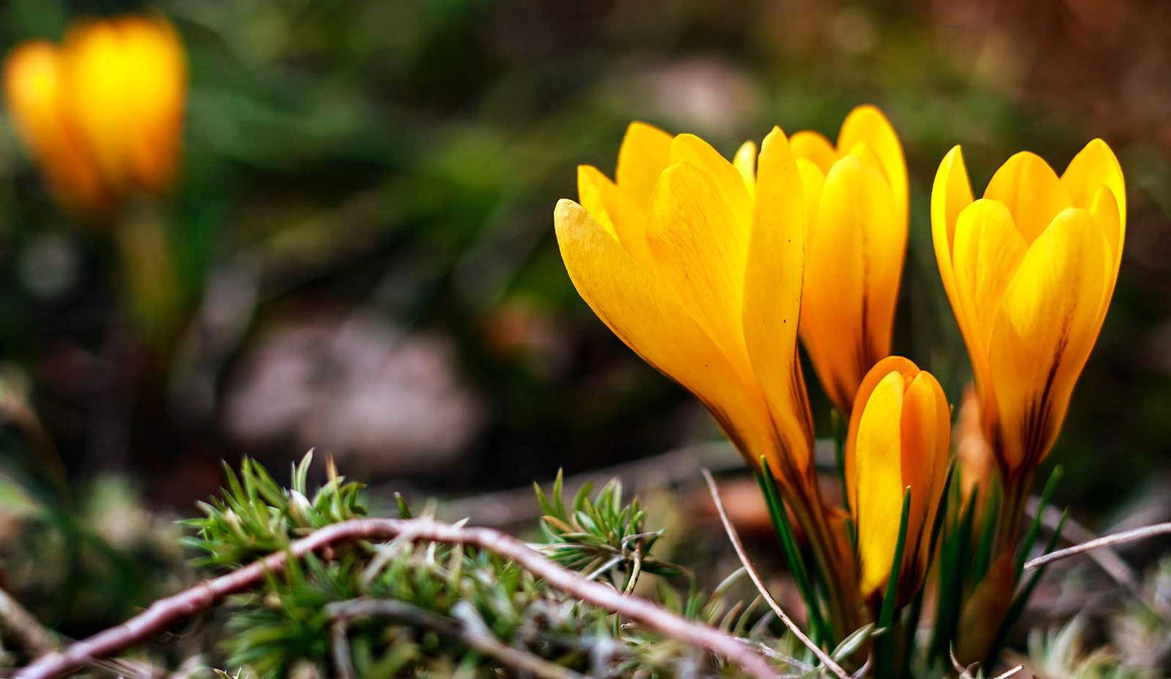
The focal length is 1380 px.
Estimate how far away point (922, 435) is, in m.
0.181
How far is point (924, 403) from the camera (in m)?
0.180
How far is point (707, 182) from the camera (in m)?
0.178
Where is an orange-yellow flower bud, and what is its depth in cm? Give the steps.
Position in the image: (1029, 284)
Edges: (1015, 476), (1036, 155)
Span in the image = √((1036 − 1015)² + (476 − 155)²) = 322 px
Real span ≈ 4.3 cm
Distance from the camera = focal length × real span / span in the image = 1380 × 4.3 / 322 = 18.4 cm
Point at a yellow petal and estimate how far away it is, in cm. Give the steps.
Position in the image: (779, 296)
Edges: (774, 128), (784, 467)
Span in the image = √((784 − 774)² + (467 − 128)²) = 339 px
Real span ≈ 4.5 cm
Distance from the camera = focal length × real span / span in the image = 1380 × 4.5 / 339 = 18.3 cm
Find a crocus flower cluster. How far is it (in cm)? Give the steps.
Position in the image: (839, 294)
Edges: (554, 215), (1070, 387)
Span in the image = √((1070 − 554)² + (387 − 215)²) = 544 px
Real span ≈ 7.4 cm
Distance from the camera = focal length × real span / span in the image = 1380 × 7.4 / 544 = 18.8 cm
